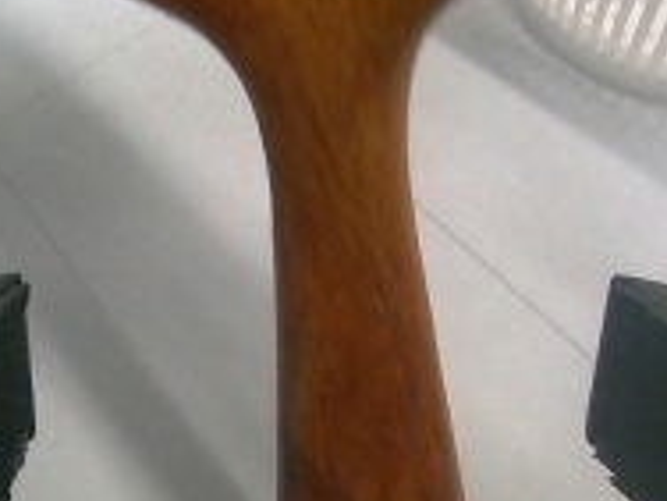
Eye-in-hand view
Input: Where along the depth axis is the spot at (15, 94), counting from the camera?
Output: 267 mm, roughly.
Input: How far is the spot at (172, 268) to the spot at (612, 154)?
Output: It's about 135 mm.
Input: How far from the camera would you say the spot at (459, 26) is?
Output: About 272 mm from the camera.
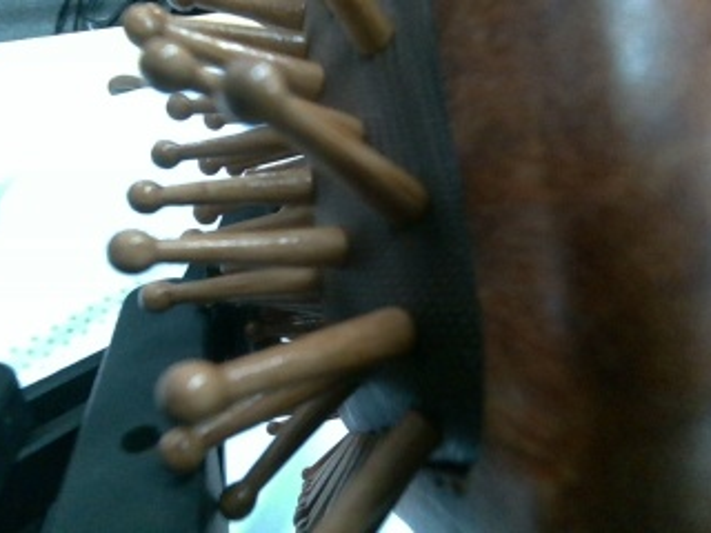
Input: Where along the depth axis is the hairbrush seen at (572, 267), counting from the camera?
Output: 49 mm, roughly.
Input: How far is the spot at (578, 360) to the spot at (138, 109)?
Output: It's about 432 mm.
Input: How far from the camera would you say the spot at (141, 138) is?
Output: About 384 mm from the camera.
